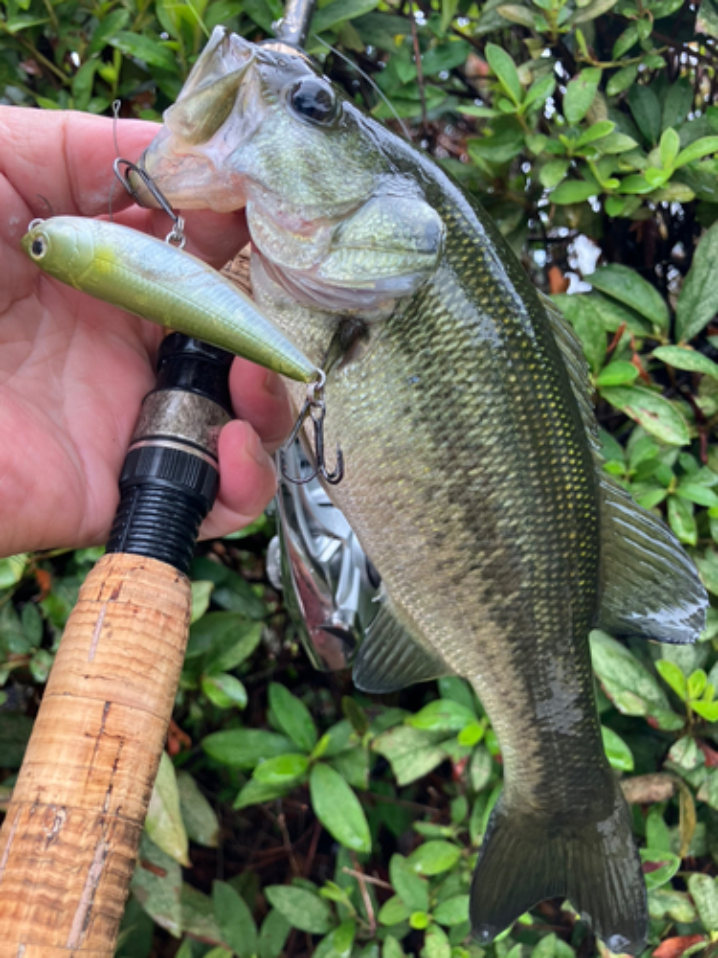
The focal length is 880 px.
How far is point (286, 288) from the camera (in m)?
0.239
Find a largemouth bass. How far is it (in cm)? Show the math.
Position in the image: (445, 458)
Edge pixels: (238, 37), (644, 941)
Size in the image = sqrt((644 - 238)^2 + (941 - 37)^2) = 991 px
Actual size ≈ 27.6 cm
Distance = focal length * actual size / size in the image = 880 * 27.6 / 991 = 24.5 cm
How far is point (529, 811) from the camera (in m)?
0.289
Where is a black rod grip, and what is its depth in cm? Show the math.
Position in the image: (175, 455)
Edge pixels: (150, 556), (200, 342)
Size in the image = sqrt((200 - 150)^2 + (556 - 342)^2) = 220 px
Actual size ≈ 6.0 cm
Distance = focal length * actual size / size in the image = 880 * 6.0 / 220 = 24.0 cm
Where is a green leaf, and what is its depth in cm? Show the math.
Position in the image: (167, 815)
Edge pixels: (163, 752), (177, 861)
Size in the image = sqrt((177 - 163)^2 + (861 - 752)^2) = 110 px
Actual size ≈ 3.6 cm
Distance = focal length * actual size / size in the image = 880 * 3.6 / 110 = 28.8 cm
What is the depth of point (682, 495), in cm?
32.4
